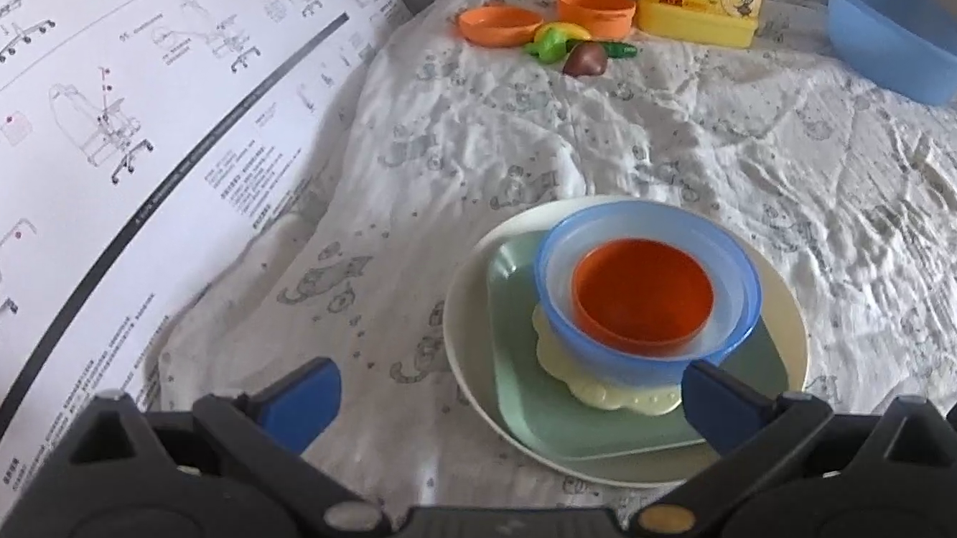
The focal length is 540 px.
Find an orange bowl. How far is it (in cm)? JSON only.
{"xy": [640, 297], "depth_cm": 25.0}
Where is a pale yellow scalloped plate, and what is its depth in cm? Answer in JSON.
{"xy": [612, 398], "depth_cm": 22.9}
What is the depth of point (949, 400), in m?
0.22
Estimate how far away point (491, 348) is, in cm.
25.7
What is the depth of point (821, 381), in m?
0.25
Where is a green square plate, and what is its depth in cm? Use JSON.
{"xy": [525, 405], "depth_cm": 23.7}
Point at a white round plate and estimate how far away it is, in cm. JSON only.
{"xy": [464, 340], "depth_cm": 25.7}
